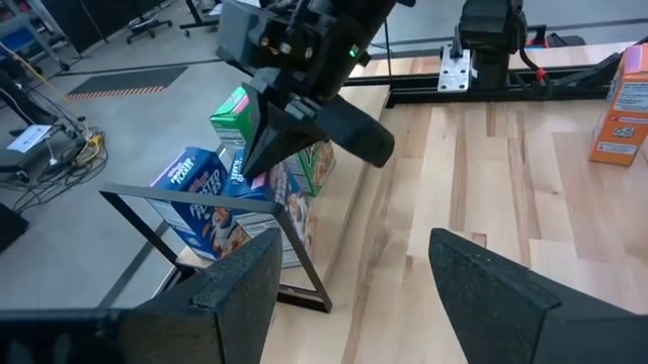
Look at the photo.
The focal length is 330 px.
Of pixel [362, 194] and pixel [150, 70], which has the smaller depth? pixel [362, 194]
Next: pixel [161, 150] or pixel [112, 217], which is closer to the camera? pixel [112, 217]
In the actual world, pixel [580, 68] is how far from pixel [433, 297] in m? 0.49
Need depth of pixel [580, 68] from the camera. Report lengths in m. 0.55
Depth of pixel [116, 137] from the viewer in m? 2.65
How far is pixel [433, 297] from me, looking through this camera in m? 0.35
